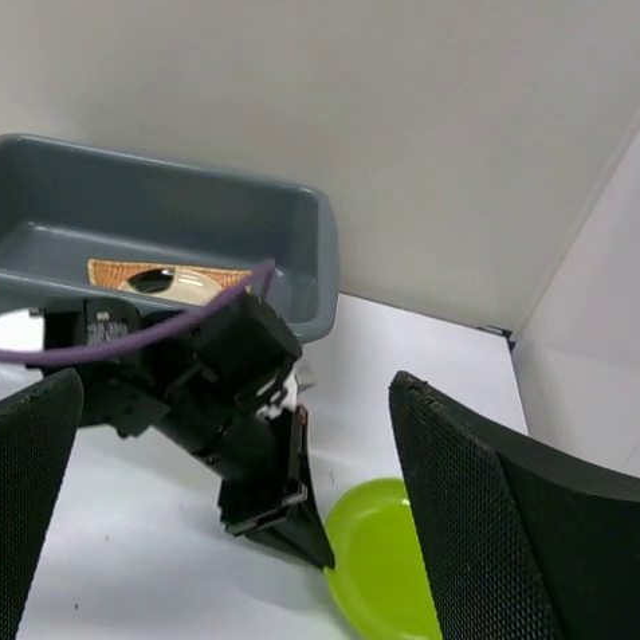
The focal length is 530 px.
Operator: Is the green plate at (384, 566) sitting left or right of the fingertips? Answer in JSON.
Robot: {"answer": "right"}
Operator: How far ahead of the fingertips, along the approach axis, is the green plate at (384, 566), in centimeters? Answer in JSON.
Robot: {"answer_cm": 4.6}
